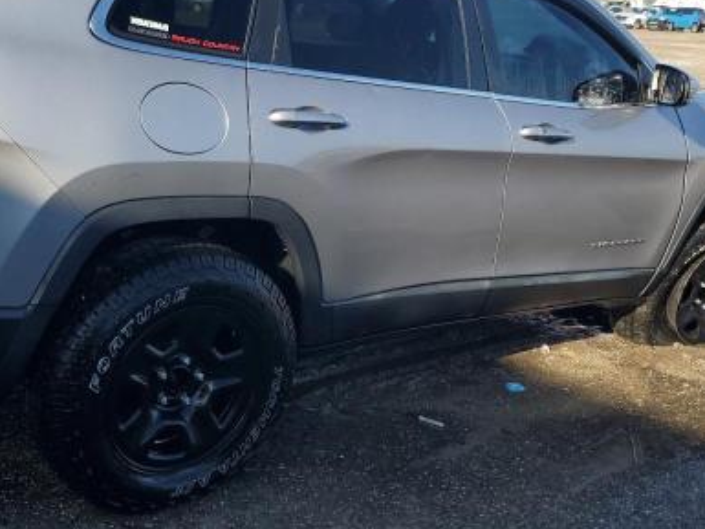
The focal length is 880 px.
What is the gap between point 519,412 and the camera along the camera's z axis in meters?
3.82

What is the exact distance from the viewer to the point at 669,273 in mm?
4412

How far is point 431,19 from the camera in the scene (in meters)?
3.29

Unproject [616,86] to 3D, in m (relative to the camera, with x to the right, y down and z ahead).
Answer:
(1.10, -0.75, 3.81)

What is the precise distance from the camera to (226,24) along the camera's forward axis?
271cm

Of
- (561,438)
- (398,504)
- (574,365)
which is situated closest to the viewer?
(398,504)

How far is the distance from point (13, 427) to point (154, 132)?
1.38 meters

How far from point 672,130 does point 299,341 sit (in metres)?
2.06

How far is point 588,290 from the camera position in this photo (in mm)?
4030

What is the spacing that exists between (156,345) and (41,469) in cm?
70

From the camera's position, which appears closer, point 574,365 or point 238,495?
point 238,495

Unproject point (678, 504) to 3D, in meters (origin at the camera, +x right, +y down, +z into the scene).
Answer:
(1.10, 0.81, 3.21)

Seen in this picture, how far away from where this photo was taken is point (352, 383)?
3.89 meters

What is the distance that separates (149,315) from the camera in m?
2.54

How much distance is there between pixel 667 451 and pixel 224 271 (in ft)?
6.46

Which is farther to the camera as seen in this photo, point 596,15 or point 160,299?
point 596,15

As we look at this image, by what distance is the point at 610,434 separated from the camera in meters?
3.71

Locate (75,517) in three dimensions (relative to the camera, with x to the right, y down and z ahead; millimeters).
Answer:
(-856, 783, 2711)

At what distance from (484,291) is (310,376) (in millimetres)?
874

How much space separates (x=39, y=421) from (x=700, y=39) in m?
51.3

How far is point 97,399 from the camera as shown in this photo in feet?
8.27

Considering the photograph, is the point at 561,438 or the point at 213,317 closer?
the point at 213,317

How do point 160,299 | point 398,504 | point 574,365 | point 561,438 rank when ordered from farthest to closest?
1. point 574,365
2. point 561,438
3. point 398,504
4. point 160,299
